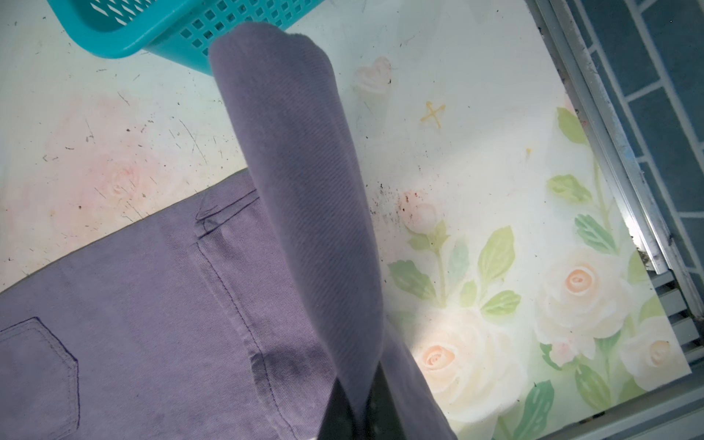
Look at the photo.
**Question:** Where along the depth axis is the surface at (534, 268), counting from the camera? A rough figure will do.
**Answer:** approximately 239 mm

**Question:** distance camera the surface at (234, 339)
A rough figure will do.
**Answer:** approximately 240 mm

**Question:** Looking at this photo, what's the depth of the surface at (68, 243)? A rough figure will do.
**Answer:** approximately 267 mm

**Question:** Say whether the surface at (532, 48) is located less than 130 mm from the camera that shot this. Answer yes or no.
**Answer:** no

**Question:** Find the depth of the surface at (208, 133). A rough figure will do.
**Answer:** approximately 254 mm

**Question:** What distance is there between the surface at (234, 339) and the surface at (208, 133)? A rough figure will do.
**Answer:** approximately 196 mm

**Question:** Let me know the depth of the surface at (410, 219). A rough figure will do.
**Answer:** approximately 244 mm

